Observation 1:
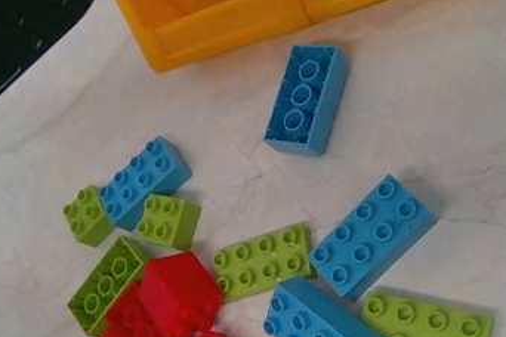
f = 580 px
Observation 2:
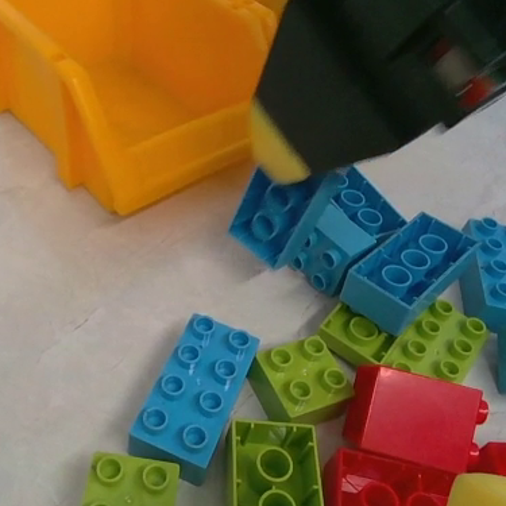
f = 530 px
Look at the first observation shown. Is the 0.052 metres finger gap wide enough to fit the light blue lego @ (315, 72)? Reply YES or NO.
YES.

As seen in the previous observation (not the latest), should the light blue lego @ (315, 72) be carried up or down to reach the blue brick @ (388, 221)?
down

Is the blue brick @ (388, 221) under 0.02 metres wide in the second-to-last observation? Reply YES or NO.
NO.

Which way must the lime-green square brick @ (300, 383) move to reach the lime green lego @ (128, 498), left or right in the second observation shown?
left

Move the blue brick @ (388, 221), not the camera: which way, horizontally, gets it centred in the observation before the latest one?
left

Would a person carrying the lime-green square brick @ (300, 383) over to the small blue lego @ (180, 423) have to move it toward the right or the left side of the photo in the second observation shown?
left

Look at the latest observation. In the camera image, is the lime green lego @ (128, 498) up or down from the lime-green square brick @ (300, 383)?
down

